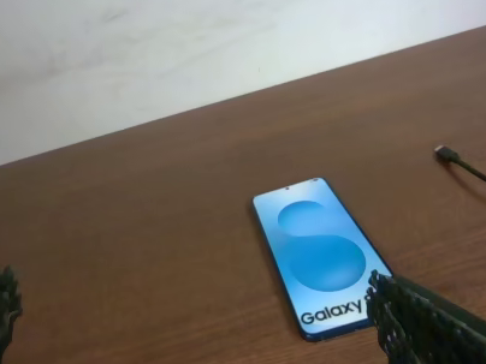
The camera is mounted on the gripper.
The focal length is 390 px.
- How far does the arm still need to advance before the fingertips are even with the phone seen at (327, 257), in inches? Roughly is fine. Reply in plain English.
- To be level with the phone seen at (327, 257), the gripper must still advance 6 in.
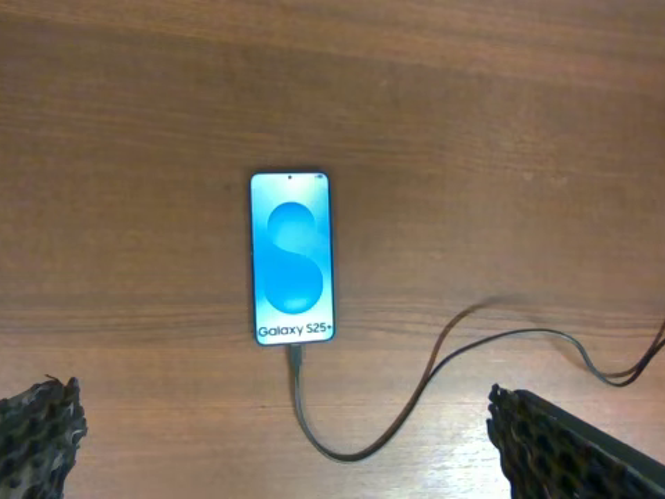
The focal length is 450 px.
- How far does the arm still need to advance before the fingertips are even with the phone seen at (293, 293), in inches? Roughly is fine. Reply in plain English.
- To be level with the phone seen at (293, 293), the gripper must still advance 11 in.
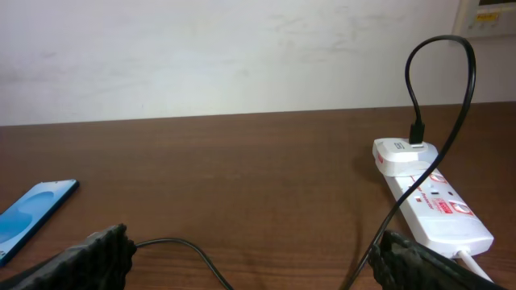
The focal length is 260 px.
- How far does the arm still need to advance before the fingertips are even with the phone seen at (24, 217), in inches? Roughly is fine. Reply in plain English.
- To be level with the phone seen at (24, 217), the gripper must still advance 8 in.
